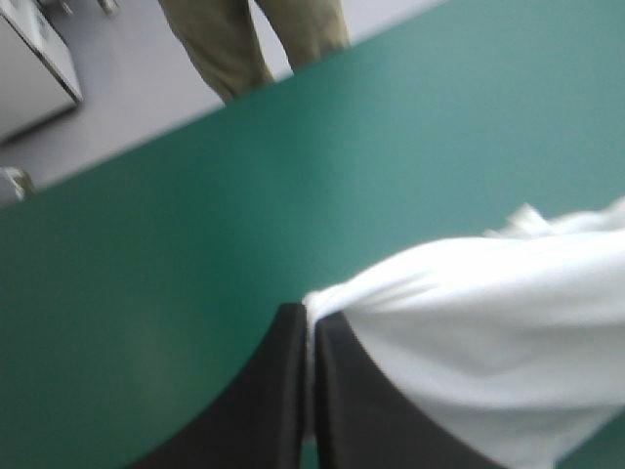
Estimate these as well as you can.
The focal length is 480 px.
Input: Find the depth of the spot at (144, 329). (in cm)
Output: 52.4 cm
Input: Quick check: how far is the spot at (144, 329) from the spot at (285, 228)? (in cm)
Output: 18.8 cm
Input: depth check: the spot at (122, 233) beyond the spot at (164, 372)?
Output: yes
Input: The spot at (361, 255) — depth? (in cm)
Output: 50.7 cm
